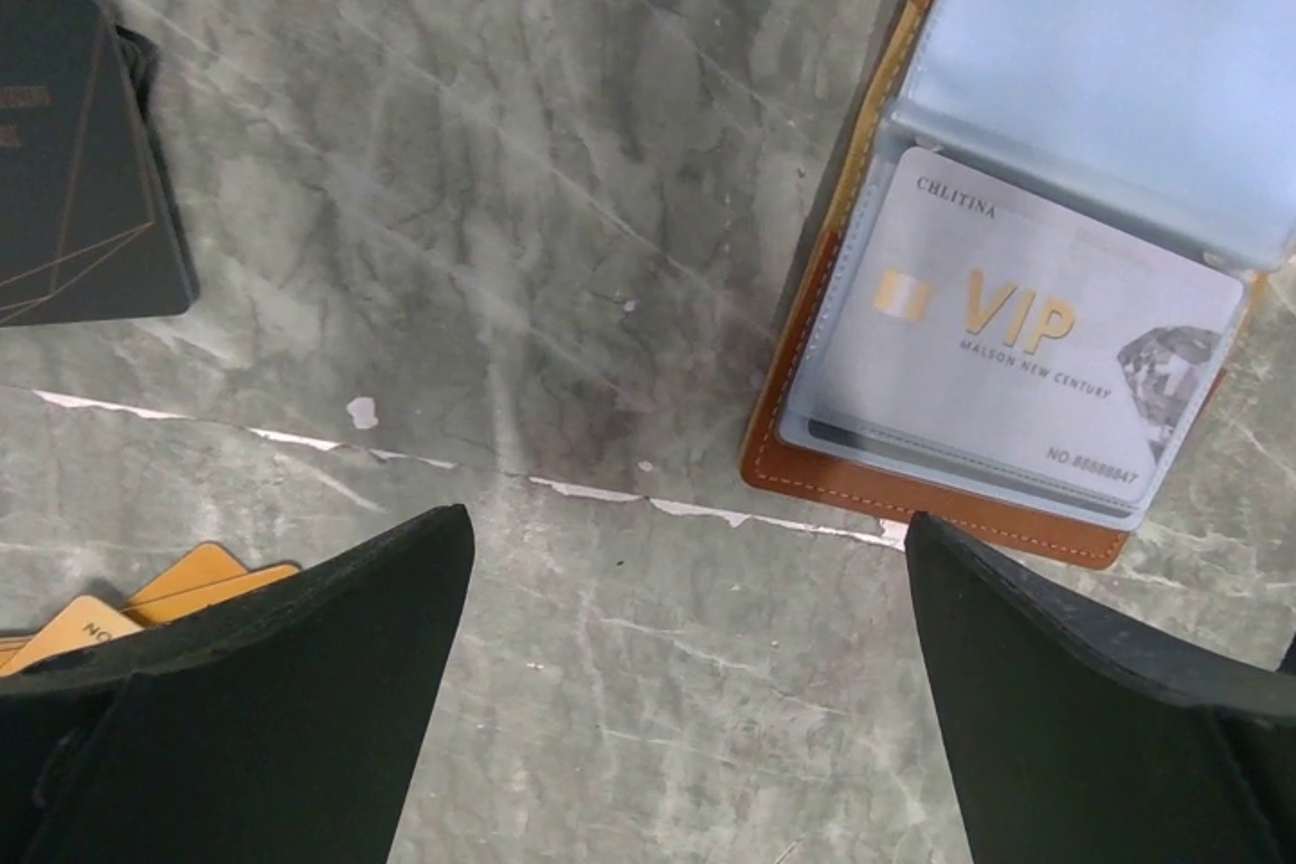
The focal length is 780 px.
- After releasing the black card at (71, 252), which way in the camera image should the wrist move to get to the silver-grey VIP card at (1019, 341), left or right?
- right
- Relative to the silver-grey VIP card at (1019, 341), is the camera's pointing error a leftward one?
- yes
